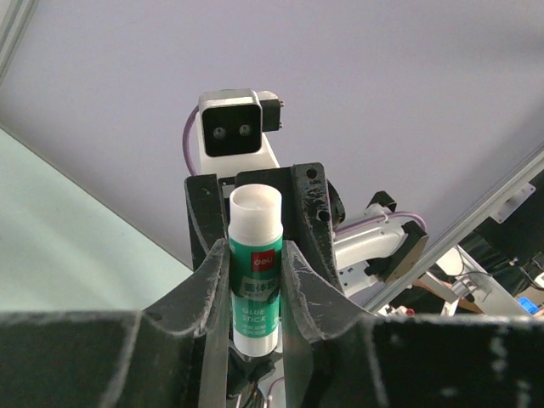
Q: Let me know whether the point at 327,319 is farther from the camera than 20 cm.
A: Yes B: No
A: B
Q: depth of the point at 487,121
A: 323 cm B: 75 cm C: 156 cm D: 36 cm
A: B
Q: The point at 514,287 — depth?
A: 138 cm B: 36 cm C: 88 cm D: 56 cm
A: C
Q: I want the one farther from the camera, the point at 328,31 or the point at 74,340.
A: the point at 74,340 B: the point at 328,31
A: B
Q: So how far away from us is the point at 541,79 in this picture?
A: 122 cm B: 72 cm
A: B
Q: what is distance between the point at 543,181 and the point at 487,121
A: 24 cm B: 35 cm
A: A
